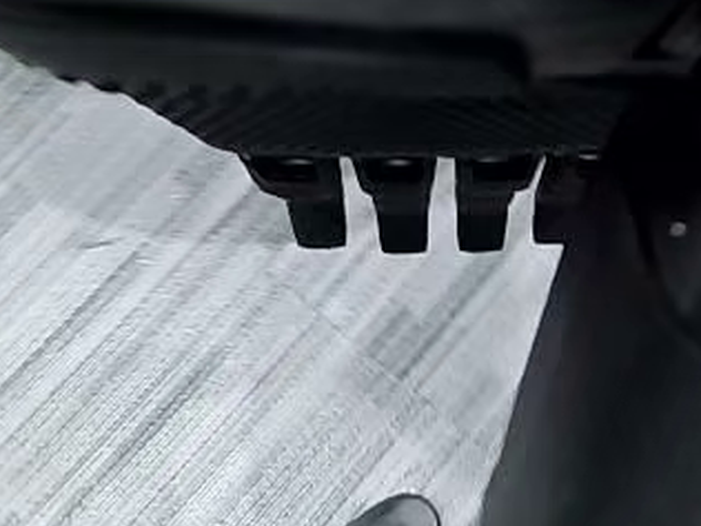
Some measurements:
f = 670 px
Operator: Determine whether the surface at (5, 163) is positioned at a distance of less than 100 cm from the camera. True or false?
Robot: True.
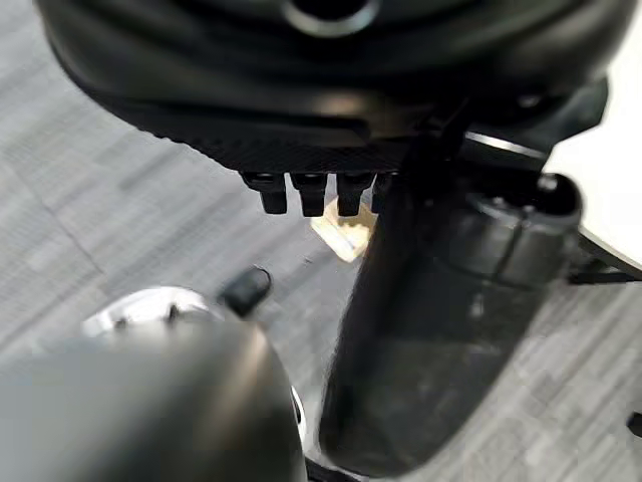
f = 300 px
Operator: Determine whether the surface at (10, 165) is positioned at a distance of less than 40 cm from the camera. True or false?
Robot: False.
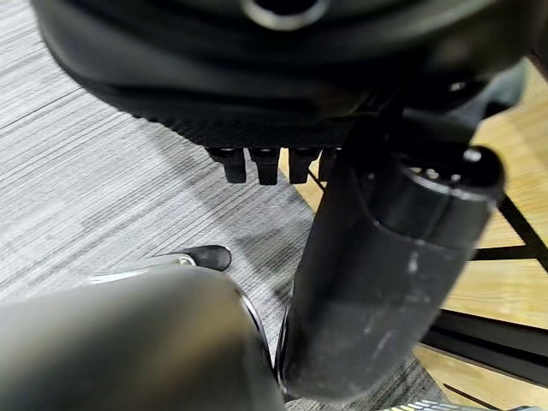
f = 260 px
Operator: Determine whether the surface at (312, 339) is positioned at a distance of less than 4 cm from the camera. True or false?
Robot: False.
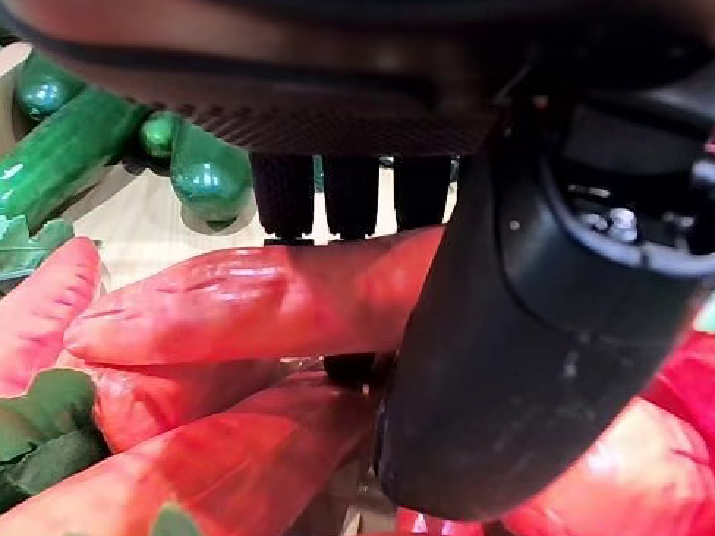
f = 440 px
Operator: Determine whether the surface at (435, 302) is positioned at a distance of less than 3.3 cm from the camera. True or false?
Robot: False.
